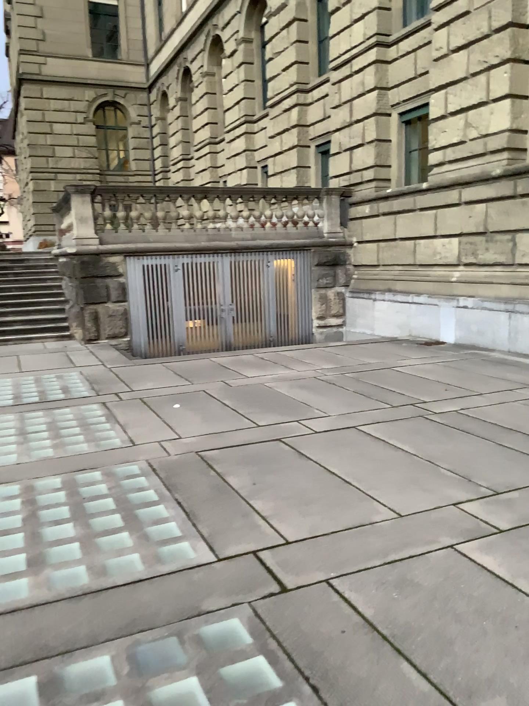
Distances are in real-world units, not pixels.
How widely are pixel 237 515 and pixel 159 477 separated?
851 millimetres

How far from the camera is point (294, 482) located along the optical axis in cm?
395

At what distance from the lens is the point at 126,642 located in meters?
2.34

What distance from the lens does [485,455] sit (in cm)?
432

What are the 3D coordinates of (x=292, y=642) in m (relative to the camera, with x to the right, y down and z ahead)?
(0.11, 1.17, 2.30)

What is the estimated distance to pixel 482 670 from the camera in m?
2.13

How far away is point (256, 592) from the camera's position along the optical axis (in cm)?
267

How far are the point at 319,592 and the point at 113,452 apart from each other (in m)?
2.45

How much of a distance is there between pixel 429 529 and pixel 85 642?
185 centimetres

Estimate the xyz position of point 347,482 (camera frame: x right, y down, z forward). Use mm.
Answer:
(562, 920, 3922)

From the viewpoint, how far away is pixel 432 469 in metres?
4.10

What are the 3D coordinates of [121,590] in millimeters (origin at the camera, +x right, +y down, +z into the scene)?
(-661, 1138, 2719)

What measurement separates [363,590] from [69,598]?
52.7 inches

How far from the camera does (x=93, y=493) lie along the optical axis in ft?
12.5

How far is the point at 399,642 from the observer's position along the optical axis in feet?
7.50

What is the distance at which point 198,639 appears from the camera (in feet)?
7.70
